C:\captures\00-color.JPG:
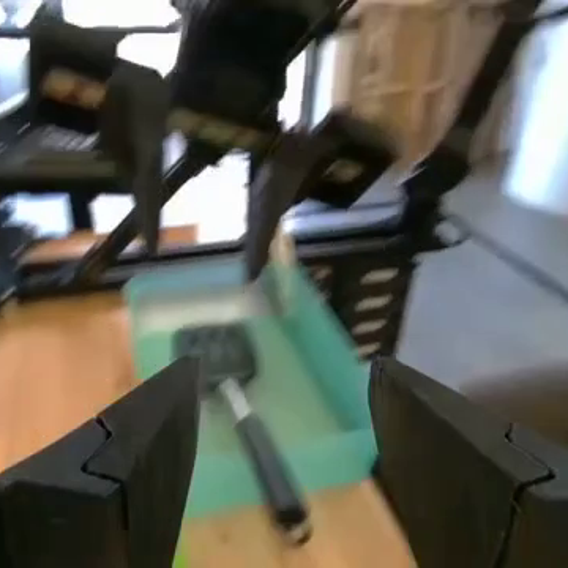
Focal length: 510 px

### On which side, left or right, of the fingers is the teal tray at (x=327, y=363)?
Right.

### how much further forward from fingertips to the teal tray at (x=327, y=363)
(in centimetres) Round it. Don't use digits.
Thirty-four centimetres.

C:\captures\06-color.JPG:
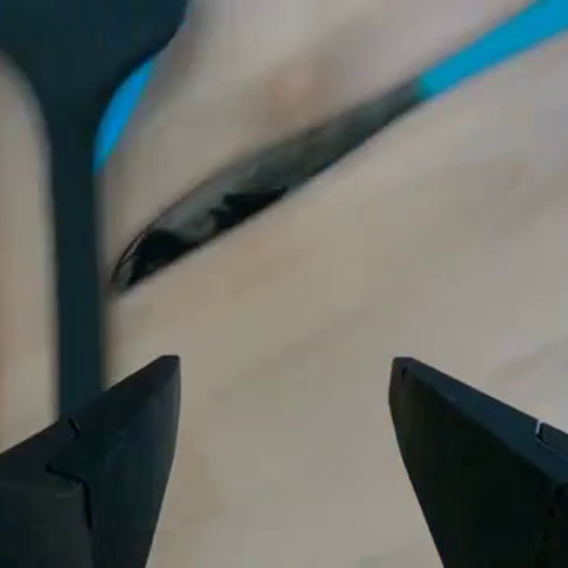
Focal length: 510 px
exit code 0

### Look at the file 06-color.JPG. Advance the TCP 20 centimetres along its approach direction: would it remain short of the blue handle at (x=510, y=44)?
No.

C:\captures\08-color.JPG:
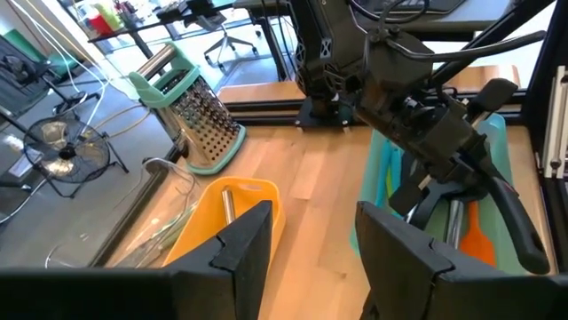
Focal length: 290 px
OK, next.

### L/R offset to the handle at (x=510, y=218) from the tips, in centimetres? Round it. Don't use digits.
Nineteen centimetres to the right.

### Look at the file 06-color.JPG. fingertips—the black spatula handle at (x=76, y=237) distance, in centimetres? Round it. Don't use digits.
Twelve centimetres.

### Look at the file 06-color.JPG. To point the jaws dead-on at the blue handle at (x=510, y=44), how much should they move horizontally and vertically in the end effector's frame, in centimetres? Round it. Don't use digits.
Nine centimetres to the right, then eight centimetres up.

